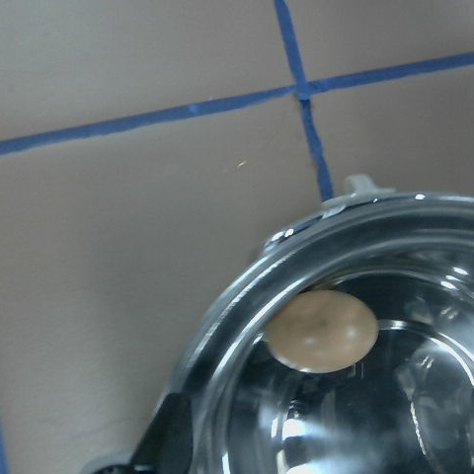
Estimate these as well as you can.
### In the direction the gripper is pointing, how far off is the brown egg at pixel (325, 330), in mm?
95 mm.

